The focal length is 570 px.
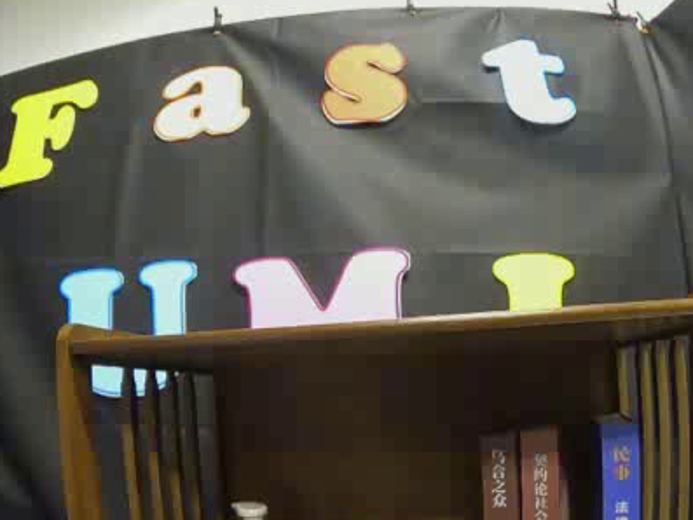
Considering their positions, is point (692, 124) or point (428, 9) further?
point (428, 9)

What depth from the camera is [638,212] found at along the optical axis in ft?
3.567

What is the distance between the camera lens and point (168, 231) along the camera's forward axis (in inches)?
45.51

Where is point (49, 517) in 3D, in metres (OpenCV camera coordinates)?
(-0.643, 0.594, 0.975)

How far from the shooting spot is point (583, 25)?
1.309m

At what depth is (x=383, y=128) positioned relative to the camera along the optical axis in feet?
3.961

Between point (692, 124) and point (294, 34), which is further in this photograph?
point (294, 34)

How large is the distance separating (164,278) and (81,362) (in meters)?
0.713

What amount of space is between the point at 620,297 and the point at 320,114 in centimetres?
76.8

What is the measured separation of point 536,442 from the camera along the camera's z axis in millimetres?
512

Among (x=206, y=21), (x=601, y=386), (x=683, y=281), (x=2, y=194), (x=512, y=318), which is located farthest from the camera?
(x=206, y=21)

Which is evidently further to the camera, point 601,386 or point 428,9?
point 428,9

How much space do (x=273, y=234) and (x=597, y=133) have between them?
2.467 feet

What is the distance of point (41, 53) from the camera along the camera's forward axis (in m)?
1.558

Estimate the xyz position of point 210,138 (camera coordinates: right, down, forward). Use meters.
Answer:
(-0.302, -0.319, 1.236)

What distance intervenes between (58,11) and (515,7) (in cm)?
148.3

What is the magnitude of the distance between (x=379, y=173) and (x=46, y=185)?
779 millimetres

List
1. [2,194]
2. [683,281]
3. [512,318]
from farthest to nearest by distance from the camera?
[2,194]
[683,281]
[512,318]

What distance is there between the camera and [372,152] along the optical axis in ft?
3.885

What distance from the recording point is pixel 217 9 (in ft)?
4.756

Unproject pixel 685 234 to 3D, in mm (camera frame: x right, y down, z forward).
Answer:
(712, -89, 1064)

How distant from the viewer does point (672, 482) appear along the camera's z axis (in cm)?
47.1

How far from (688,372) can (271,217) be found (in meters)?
0.851
